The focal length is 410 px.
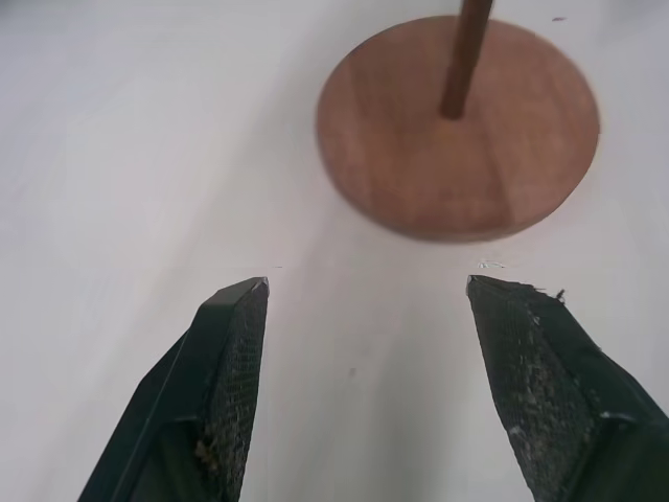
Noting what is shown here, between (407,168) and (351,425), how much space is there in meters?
0.120

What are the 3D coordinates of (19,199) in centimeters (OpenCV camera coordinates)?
(-18.7, -3.2, 24.1)

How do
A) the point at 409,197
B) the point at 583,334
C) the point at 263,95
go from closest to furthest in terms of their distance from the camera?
the point at 583,334
the point at 409,197
the point at 263,95

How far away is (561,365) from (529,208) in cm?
13.7

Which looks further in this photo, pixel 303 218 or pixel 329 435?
pixel 303 218

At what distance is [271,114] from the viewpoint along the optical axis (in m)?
0.236

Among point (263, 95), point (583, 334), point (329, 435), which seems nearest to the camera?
point (583, 334)

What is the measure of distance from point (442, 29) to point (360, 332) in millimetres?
175

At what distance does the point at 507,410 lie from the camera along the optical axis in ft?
0.271

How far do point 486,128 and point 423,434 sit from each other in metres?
0.146

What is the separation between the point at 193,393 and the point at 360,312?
129 millimetres

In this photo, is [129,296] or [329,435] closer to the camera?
[329,435]

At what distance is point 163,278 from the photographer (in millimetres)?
206

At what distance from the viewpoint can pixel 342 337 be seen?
18.3 centimetres

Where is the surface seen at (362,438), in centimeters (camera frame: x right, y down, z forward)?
(1.1, 7.5, 16.4)

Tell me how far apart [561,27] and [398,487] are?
9.89 inches

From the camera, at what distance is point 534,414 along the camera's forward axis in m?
0.071

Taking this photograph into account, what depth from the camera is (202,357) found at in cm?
6.7

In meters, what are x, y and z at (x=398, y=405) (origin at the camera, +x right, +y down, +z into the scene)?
(0.026, 0.062, 0.168)

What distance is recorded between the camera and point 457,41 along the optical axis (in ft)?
0.565

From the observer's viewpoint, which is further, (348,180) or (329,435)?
(348,180)

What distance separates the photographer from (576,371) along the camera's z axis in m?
0.063

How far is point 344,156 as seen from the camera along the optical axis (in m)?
0.210
